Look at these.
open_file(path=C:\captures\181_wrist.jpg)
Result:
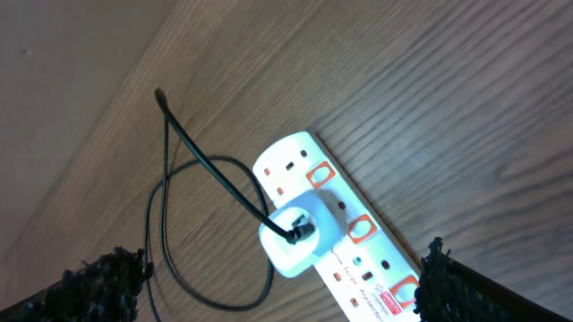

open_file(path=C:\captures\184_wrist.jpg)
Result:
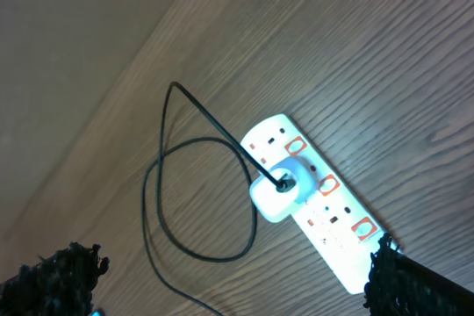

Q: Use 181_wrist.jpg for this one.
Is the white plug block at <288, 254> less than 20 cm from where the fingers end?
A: yes
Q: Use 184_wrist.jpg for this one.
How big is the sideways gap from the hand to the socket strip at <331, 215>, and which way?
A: right 9.8 cm
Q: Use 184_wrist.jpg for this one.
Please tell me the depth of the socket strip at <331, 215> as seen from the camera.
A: 29.7 cm
